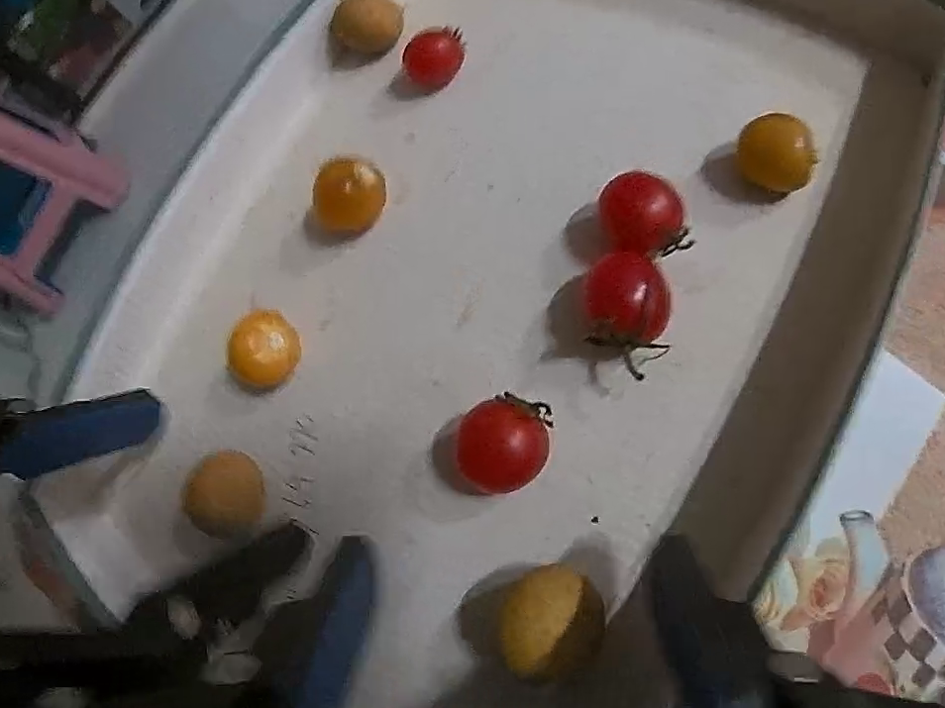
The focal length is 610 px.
Question: Tell me the width of the yellowish fruit in the real world. Use mm. Just the number.
Answer: 26

Question: Looking at this photo, what's the depth of the pink stool? Use mm. Just the number.
Answer: 965

Question: What depth does the camera see the red tomato at? Use mm. Just the number.
Answer: 138

Question: Would a 55 mm slot accommodate the red tomato widthwise?
Answer: Yes

Question: How much distance separates the camera from the yellowish fruit? Use mm. Just the number.
Answer: 126

